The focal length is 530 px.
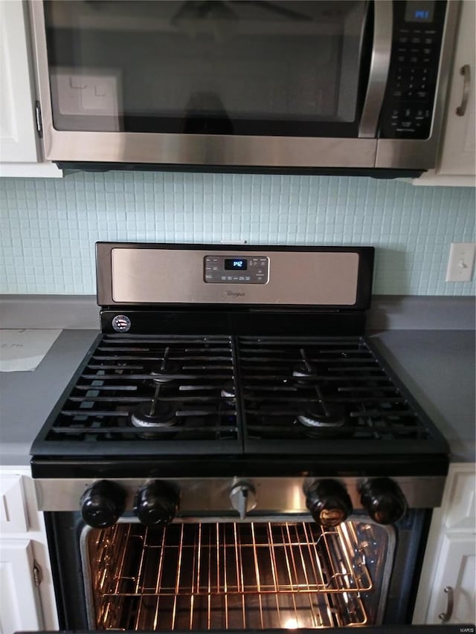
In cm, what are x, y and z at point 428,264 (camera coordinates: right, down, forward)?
(54, -15, 151)

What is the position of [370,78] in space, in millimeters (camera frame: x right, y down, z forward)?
(247, -446, 997)

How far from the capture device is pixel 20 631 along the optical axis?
107 cm

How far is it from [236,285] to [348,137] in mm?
513

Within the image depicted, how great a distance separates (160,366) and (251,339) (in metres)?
0.28

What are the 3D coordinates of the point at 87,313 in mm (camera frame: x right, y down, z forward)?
(-419, -10, 1483)

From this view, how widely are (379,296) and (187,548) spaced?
86cm

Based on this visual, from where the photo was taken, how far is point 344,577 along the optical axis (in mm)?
1307

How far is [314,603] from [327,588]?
0.19 feet

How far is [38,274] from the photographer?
4.84ft

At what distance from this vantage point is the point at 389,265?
1.51m

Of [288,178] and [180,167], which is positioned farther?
[288,178]

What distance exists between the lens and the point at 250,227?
57.3 inches

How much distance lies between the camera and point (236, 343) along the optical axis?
1.41 meters

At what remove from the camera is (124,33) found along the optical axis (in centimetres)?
95

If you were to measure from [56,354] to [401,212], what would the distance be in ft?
3.24

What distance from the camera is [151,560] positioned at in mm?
1346

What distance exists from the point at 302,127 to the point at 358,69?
0.47 ft

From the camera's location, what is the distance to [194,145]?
1048mm

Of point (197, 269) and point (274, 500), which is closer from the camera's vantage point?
point (274, 500)

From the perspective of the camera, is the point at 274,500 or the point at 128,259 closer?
the point at 274,500

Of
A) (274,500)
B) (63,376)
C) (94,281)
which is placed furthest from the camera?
(94,281)

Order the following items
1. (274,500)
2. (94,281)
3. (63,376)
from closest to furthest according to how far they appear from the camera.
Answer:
(274,500) < (63,376) < (94,281)
